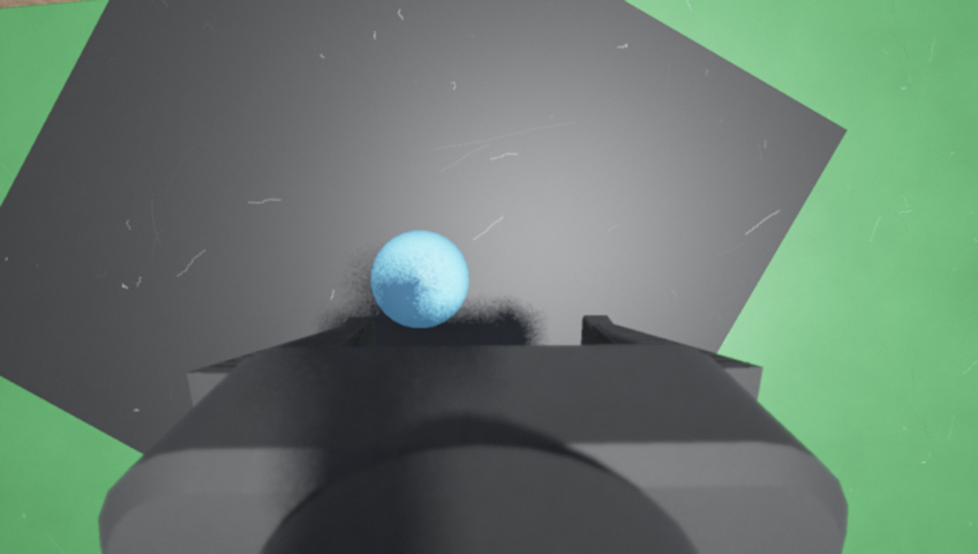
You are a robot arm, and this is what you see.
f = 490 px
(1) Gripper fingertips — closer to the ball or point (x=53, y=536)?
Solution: the ball
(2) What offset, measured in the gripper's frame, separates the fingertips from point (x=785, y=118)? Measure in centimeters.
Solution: 19.6 cm to the right; 6.9 cm up; 18.3 cm forward
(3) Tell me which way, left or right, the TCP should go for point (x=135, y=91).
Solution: left
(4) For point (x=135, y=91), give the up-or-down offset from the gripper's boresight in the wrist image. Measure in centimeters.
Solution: 8.5 cm up
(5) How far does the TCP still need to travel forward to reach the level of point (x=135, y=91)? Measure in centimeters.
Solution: roughly 19.6 cm
